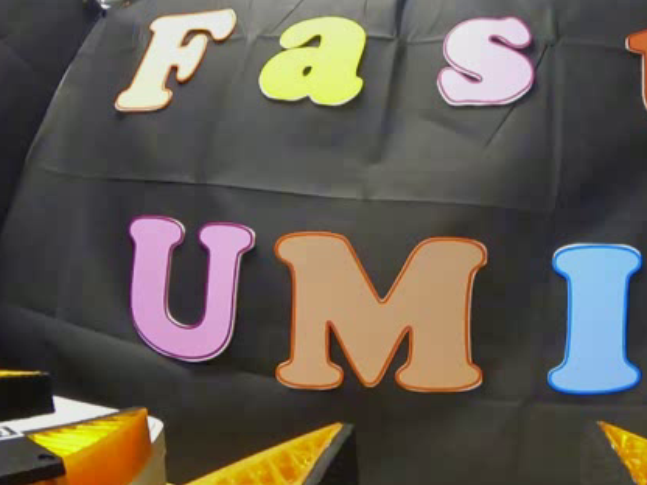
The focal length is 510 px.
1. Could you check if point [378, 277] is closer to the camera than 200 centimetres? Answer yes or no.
Yes
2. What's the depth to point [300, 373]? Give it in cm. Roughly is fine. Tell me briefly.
Measured from the camera, point [300, 373] is 83 centimetres away.
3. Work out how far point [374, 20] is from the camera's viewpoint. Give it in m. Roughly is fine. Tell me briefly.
The depth of point [374, 20] is 1.03 metres.
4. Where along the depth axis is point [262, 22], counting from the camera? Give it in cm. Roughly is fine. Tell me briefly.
Point [262, 22] has a depth from the camera of 112 centimetres.
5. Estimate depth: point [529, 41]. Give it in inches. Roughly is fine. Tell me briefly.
The camera sees point [529, 41] at a depth of 35 inches.
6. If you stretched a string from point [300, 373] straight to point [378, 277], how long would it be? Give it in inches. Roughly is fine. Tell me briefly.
distance from point [300, 373] to point [378, 277] is roughly 9 inches
